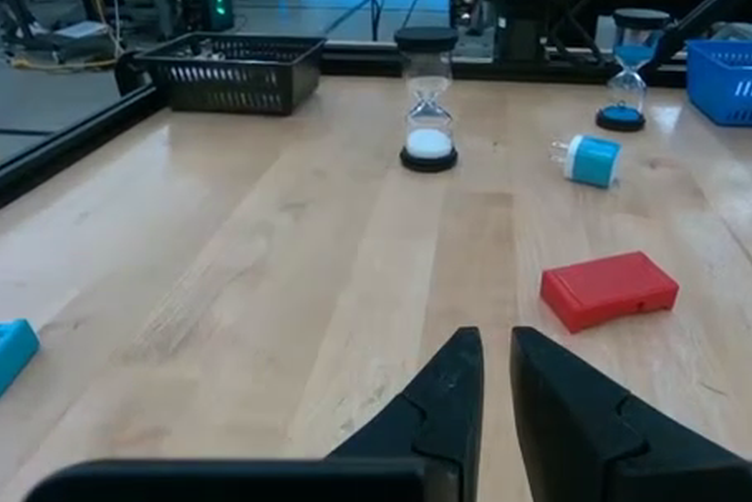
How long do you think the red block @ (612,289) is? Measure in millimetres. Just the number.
67
